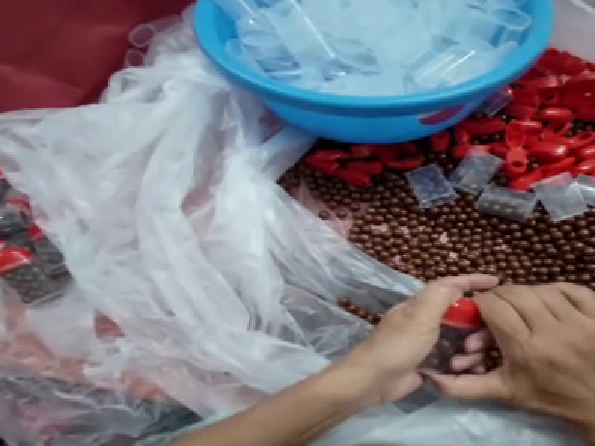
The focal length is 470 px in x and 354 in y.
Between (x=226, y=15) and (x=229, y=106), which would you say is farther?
(x=226, y=15)

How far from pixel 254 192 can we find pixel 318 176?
12.8cm

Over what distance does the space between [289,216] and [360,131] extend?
0.141 m

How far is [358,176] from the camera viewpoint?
486 millimetres

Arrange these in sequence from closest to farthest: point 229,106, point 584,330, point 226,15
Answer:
point 584,330 → point 229,106 → point 226,15

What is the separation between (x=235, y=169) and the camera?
1.336 ft

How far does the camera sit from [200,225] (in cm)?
39.6

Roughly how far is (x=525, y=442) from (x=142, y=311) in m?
0.316

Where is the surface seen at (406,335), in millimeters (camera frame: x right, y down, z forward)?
(67, 91, 274)

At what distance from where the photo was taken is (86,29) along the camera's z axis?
0.497 meters

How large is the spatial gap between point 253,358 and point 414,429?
0.444ft

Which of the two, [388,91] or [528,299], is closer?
[528,299]

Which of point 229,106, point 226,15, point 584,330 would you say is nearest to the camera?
point 584,330

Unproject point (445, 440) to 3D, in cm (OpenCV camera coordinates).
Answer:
(9.8, 19.2, 28.8)

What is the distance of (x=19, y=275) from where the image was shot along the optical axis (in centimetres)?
48.4

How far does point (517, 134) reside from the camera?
45.9 centimetres

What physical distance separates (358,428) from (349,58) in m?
0.433

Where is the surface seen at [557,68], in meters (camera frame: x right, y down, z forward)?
(0.283, -0.221, 0.502)

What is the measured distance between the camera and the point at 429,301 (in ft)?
0.928

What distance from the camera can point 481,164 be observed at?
47.3 cm

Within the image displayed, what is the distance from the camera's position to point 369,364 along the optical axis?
0.270m

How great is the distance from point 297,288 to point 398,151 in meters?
0.220
